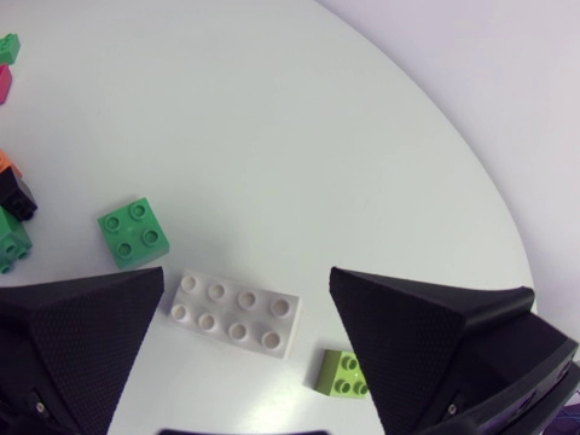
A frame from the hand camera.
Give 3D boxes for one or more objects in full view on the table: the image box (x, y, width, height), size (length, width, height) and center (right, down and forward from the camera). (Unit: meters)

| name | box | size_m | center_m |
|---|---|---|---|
| white toy brick | [170, 271, 131, 88] | [0.056, 0.030, 0.047] | [-0.031, 0.050, 0.133] |

